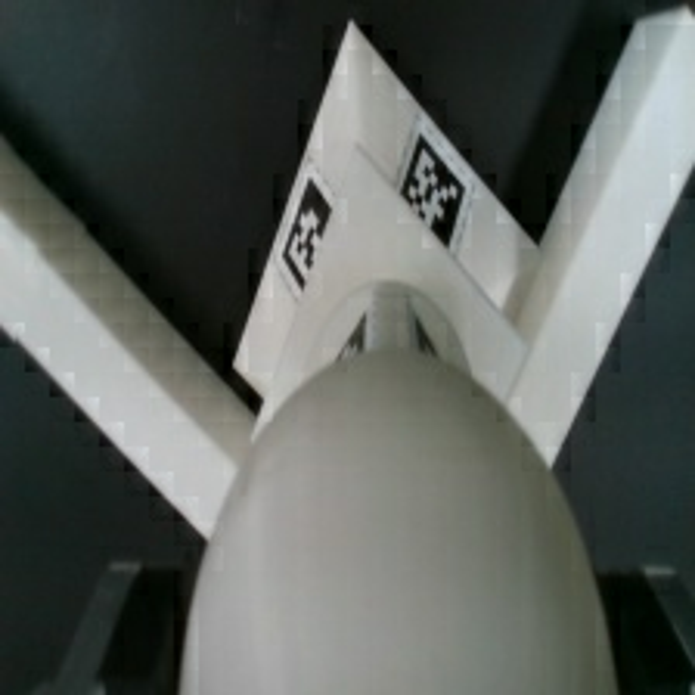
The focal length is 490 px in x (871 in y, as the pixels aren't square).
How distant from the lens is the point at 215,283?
0.651 ft

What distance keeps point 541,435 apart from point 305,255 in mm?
90

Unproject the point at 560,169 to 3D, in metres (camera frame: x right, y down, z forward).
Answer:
(0.078, -0.037, 0.185)

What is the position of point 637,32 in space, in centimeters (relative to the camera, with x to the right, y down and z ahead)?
(10.0, -6.1, 17.2)

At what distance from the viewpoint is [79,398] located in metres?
0.178

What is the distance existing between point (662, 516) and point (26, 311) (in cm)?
25.0

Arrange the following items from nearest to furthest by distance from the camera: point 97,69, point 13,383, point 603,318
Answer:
point 603,318, point 97,69, point 13,383

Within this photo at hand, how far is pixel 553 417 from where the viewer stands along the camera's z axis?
0.168 metres

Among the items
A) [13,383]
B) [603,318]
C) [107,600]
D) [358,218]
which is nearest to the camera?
[107,600]

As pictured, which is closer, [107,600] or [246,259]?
[107,600]

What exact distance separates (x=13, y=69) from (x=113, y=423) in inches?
3.49

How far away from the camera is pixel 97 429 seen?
0.211m

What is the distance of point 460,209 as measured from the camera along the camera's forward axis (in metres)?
0.175

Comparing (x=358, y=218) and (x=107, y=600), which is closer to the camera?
(x=107, y=600)

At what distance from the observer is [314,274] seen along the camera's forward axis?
0.435 ft

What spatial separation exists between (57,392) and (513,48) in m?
0.200

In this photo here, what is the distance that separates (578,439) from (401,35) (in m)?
0.115

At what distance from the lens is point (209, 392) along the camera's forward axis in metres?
0.194

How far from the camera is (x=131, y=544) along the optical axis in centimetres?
21.8

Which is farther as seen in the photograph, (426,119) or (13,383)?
(13,383)

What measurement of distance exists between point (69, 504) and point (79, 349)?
6.3cm

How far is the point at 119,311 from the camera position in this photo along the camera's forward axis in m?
0.184

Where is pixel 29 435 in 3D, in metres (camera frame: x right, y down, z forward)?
(-0.139, 0.023, 0.212)
